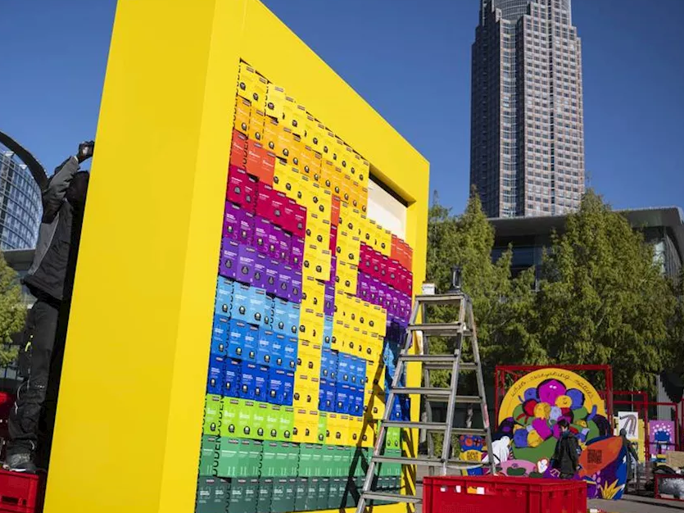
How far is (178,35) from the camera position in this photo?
5.58 metres

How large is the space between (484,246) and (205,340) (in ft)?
87.9

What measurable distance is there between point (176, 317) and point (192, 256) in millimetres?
456

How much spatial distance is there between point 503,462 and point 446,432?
34.8 feet

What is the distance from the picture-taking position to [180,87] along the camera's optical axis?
542 cm

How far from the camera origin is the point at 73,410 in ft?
16.8

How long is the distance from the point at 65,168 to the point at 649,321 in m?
24.0

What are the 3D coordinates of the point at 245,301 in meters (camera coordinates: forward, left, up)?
(5.93, 0.81, -0.38)

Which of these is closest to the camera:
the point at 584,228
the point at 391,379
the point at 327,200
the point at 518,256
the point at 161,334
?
the point at 161,334

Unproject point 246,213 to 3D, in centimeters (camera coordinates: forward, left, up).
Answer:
(599, 81, 36)

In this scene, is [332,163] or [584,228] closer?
[332,163]

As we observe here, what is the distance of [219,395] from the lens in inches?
219

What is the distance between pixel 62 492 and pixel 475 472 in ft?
45.7

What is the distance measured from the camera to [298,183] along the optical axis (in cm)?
683

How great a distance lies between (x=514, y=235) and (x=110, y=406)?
1645 inches

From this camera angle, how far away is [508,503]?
17.9ft

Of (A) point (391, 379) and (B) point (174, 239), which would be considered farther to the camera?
(A) point (391, 379)

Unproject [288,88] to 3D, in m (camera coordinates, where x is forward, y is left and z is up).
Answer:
(6.79, 0.51, 1.61)

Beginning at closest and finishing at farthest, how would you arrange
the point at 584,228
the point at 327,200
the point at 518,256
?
1. the point at 327,200
2. the point at 584,228
3. the point at 518,256

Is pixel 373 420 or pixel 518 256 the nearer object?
pixel 373 420

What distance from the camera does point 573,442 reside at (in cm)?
1496

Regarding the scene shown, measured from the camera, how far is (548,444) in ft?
53.9

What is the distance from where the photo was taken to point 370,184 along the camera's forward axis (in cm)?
880
